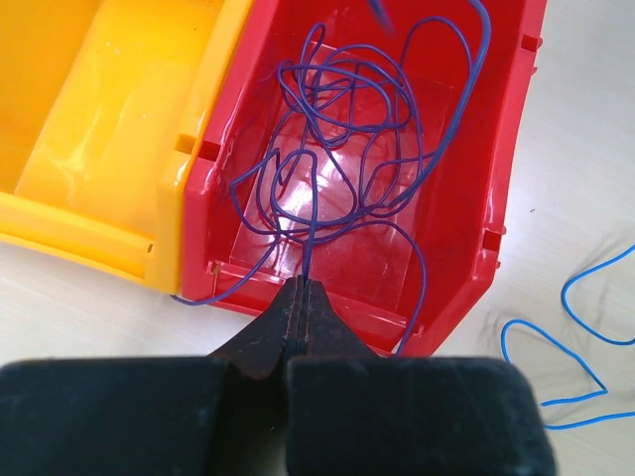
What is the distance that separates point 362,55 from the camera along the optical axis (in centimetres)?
22.2

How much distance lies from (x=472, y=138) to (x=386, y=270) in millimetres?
81

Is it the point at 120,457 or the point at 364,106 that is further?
the point at 364,106

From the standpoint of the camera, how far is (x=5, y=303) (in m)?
0.200

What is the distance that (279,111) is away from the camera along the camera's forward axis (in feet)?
0.708

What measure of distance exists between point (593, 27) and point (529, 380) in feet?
0.763

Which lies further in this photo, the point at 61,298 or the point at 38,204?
the point at 61,298

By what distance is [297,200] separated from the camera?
0.216m

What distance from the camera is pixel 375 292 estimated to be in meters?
0.212

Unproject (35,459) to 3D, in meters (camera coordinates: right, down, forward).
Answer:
(-0.022, 0.016, 0.029)

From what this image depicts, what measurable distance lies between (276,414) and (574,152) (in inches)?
10.26

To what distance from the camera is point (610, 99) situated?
0.248 metres

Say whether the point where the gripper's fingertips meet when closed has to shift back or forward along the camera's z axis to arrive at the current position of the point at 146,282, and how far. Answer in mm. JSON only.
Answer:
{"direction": "forward", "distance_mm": 24}

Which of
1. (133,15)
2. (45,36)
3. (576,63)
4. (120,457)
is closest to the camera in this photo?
(120,457)

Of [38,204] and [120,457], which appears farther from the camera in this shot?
[38,204]

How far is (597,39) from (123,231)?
1.018 ft

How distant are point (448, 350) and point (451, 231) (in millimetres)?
81

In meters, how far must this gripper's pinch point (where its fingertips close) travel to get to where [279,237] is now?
0.066

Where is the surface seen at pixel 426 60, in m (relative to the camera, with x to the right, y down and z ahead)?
(0.060, -0.104, 0.220)

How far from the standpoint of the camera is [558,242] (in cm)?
23.0

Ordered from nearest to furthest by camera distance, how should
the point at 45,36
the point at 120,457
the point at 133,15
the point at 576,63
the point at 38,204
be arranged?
1. the point at 120,457
2. the point at 38,204
3. the point at 45,36
4. the point at 133,15
5. the point at 576,63

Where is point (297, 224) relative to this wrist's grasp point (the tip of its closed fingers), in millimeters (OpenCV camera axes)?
(-7, -27, 63)

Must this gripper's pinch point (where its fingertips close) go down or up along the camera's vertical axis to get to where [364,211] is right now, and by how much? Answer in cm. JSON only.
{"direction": "up", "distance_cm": 3.4}

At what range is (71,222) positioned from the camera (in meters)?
0.164

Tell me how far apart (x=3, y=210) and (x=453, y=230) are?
19.3 cm

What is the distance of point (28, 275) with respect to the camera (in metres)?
0.203

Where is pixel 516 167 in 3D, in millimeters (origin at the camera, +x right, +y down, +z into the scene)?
(120, -47, 235)
